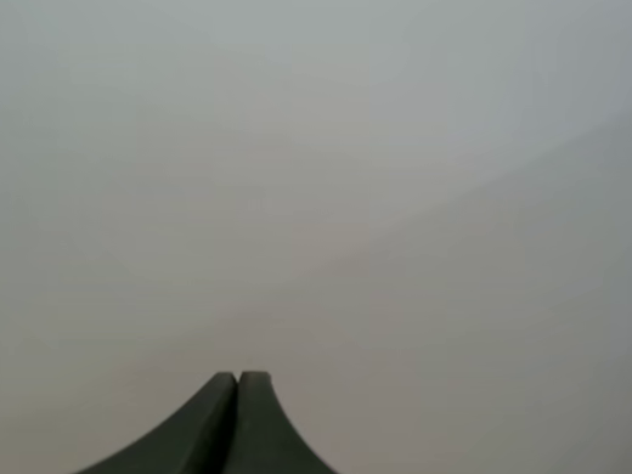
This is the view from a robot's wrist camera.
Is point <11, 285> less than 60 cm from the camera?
yes
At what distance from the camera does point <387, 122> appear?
40.5 cm, roughly.
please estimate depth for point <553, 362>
Maybe 40.7 cm.
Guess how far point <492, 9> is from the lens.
Point <492, 9> sits about 40.3 cm away.
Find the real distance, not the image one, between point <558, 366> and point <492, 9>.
Somewhere around 30.6 cm.
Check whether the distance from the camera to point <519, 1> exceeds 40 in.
no
